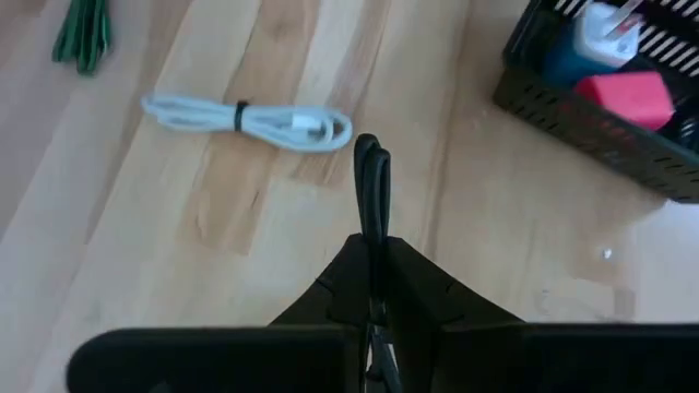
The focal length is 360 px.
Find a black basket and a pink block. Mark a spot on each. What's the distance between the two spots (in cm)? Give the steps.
Black basket: pixel (653, 156), depth ≈ 18.4 cm
Pink block: pixel (631, 94), depth ≈ 19.1 cm
Offset across the image ≈ 3.5 cm
Depth offset = 19.1 - 18.4 = 0.7 cm
Total distance = sqrt(offset across the image^2 + depth offset^2) = sqrt(3.5^2 + 0.7^2) = 3.6 cm
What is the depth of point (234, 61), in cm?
22.6
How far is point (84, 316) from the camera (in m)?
0.186
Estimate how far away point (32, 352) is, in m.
0.181
